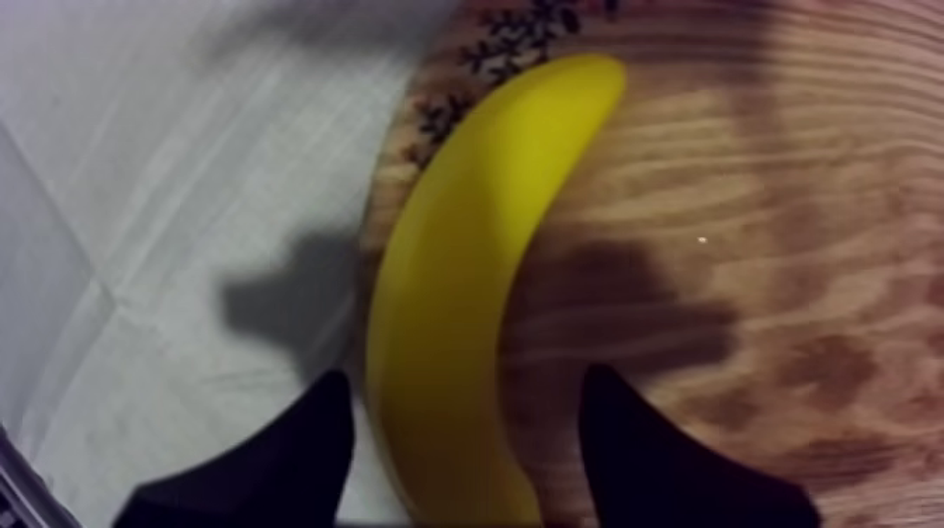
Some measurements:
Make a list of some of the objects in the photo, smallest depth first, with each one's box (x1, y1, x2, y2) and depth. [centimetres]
- yellow banana: [367, 55, 627, 525], 11.5 cm
- round wooden board: [361, 0, 944, 528], 14.8 cm

